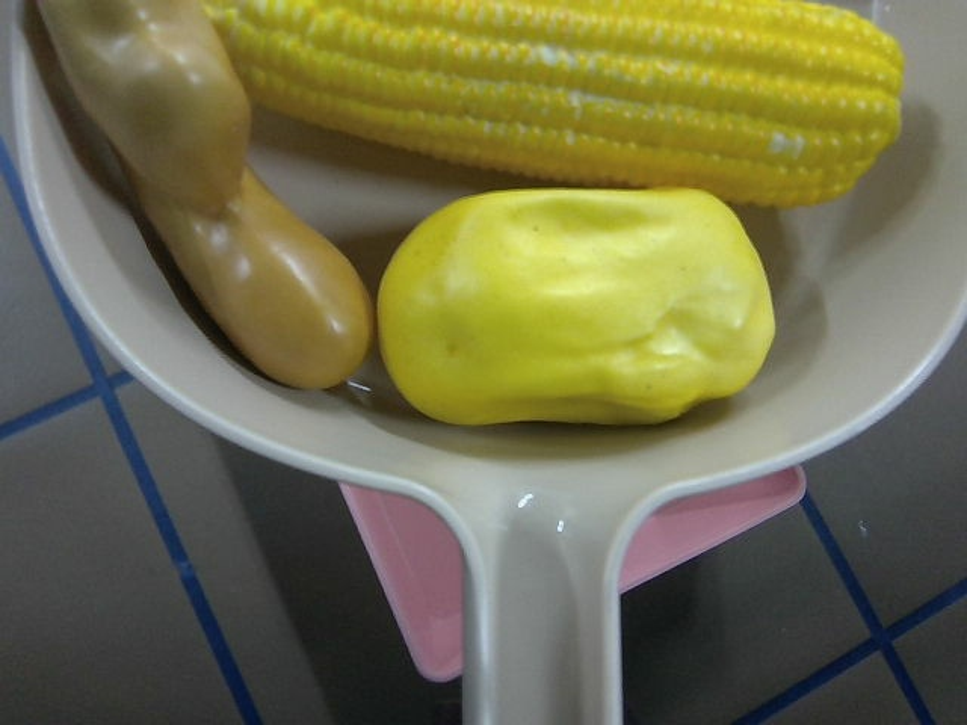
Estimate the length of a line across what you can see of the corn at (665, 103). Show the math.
True size: about 15.5 cm
Endpoints: (260, 103), (899, 103)
Size in the image = 899 - 260 = 639 px
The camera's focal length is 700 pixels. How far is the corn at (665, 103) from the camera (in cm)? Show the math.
Distance = focal length * true size / size in the image = 700 * 15.5 / 639 = 17.0 cm
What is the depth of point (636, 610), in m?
0.477
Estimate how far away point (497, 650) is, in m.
0.130
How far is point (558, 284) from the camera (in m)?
0.153
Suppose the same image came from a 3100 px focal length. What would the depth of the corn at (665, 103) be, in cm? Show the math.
Distance = focal length * true size / size in the image = 3100 * 15.5 / 639 = 75.2 cm
